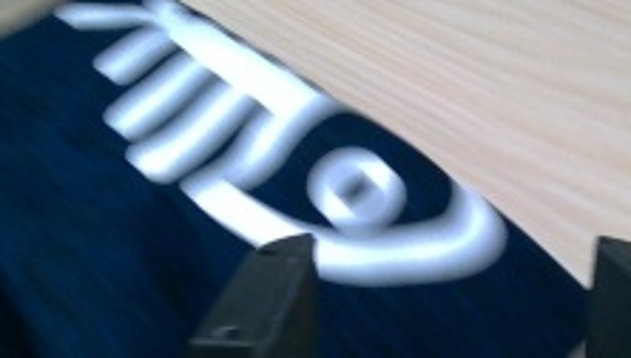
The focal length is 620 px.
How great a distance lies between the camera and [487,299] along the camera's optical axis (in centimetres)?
16.1

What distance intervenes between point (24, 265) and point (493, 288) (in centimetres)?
13.4

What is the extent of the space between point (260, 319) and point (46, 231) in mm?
140

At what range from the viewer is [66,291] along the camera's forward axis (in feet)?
0.589

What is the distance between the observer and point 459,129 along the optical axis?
0.749 ft

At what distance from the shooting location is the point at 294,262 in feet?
0.309

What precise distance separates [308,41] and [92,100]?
0.300ft

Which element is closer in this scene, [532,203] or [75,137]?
[532,203]

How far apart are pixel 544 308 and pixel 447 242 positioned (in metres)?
0.032

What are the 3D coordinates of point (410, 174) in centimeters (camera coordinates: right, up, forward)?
(3.0, 0.1, 18.9)

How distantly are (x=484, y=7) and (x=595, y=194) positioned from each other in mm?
117

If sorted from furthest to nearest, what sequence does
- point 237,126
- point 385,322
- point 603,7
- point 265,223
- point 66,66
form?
point 603,7
point 66,66
point 237,126
point 265,223
point 385,322

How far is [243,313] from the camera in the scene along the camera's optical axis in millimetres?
79

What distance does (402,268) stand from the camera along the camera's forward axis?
167mm

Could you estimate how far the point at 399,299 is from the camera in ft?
0.530

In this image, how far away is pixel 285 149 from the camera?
203 millimetres

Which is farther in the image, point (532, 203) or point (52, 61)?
point (52, 61)

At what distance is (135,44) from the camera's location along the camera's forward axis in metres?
0.248

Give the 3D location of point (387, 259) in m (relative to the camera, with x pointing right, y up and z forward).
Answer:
(0.020, -0.023, 0.170)

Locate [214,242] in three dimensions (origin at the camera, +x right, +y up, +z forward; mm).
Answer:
(-29, -19, 187)

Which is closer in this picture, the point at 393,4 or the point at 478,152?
the point at 478,152

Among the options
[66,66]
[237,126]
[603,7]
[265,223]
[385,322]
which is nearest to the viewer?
[385,322]

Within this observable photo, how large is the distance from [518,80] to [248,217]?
0.126 metres
